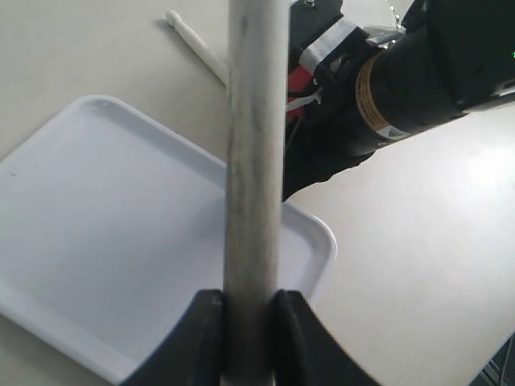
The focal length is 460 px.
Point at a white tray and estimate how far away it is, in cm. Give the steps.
Location: (88, 237)
Edge pixels: (32, 331), (162, 126)
Apparent size = √((162 - 32)² + (331 - 126)²) = 243 px
Physical size ≈ 19.5 cm
Depth = focal length × physical size / apparent size = 460 × 19.5 / 243 = 36.9 cm
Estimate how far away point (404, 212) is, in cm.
43.4
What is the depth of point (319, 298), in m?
0.367
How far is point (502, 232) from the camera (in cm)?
45.2
